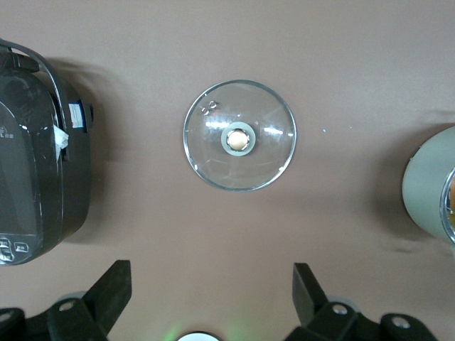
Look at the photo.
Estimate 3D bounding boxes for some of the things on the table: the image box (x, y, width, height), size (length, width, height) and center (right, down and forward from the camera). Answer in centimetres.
clear glass lid: [183, 80, 113, 111], [23.4, 23.2, 5.6], [2.6, -6.5, 56.8] cm

